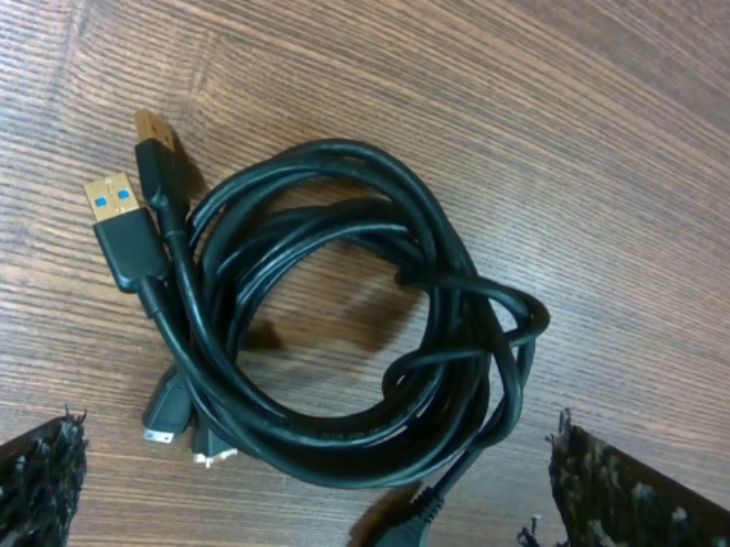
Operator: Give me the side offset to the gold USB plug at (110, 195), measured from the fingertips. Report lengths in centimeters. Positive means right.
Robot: -5.7
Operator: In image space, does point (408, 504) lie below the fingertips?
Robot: yes
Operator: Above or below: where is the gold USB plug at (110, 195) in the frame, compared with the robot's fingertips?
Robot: above
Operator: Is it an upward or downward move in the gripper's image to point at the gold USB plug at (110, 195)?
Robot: up
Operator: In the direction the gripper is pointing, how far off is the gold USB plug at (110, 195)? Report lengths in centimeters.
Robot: 5.6
